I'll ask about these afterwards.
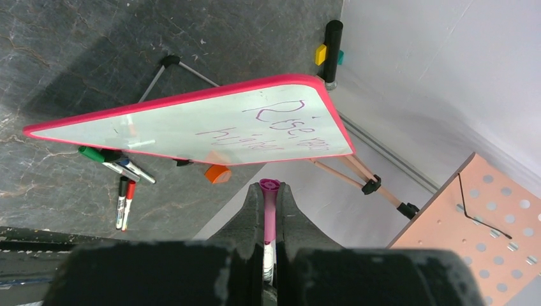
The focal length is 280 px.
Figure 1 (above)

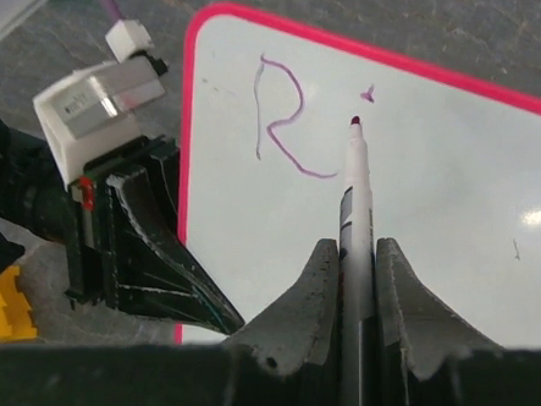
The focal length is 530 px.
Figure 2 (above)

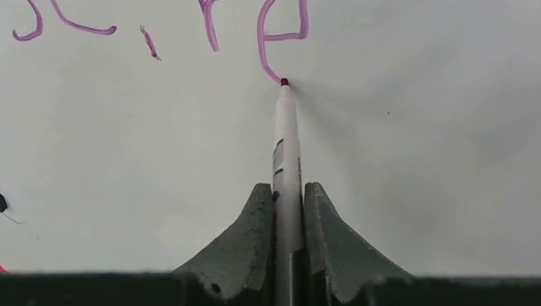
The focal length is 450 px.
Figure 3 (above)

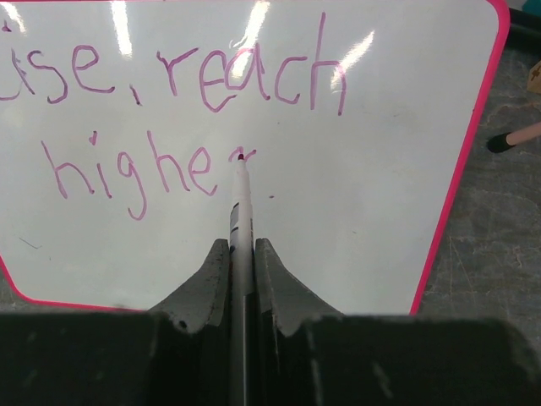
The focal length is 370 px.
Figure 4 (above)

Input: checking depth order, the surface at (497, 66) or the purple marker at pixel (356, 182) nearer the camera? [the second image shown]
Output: purple marker at pixel (356, 182)
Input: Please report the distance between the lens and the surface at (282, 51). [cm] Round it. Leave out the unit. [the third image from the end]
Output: 25
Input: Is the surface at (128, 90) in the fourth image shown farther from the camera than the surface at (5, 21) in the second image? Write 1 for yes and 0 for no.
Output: 0
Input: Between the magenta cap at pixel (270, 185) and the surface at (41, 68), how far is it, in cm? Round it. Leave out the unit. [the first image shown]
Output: 27
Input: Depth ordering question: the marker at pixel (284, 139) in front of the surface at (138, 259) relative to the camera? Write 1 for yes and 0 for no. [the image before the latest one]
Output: 1
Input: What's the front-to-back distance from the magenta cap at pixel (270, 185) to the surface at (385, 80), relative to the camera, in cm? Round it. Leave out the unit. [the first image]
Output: 58
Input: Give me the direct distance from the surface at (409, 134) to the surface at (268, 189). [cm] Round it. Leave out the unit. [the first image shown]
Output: 80
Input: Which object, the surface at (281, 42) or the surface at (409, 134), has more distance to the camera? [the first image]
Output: surface at (409, 134)
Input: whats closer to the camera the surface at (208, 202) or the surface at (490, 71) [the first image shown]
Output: surface at (490, 71)
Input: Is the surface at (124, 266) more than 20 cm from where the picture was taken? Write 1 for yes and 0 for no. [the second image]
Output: 1
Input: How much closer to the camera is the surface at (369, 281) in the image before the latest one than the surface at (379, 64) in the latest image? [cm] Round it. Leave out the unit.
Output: 16
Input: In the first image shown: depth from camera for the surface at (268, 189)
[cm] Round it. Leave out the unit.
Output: 14
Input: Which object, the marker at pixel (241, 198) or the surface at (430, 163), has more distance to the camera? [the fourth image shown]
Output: surface at (430, 163)
